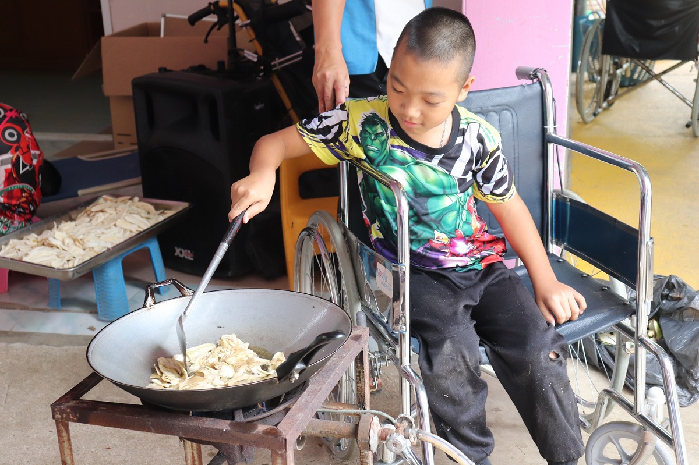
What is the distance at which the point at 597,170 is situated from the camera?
3844 millimetres

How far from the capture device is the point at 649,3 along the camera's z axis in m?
4.06

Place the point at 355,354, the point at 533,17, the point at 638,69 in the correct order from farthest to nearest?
the point at 638,69
the point at 533,17
the point at 355,354

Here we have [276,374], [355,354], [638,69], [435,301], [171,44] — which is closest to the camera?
[276,374]

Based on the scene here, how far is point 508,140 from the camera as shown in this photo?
5.77ft

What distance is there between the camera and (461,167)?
146 cm

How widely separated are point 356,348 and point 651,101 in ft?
16.1

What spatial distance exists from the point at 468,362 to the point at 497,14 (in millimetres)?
1336

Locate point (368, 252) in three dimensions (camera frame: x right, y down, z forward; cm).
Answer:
(4, 4, 148)

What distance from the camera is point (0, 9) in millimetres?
7430

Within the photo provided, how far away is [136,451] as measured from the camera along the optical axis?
69.9 inches

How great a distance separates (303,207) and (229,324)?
1.10 metres

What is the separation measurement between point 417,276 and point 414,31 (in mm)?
505

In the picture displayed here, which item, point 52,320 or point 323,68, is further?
point 52,320

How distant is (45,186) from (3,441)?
1.98 m

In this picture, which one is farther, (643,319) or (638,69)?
(638,69)

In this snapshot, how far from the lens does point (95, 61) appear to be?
484 cm

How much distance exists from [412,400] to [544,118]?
0.81m

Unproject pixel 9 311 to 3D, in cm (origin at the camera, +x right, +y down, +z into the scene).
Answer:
(-126, 29, 254)

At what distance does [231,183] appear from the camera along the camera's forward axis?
2506 mm

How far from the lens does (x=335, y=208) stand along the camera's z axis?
7.60ft

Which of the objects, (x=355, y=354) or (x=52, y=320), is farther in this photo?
(x=52, y=320)

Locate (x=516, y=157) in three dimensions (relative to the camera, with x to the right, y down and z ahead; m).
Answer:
(0.43, -0.19, 1.77)
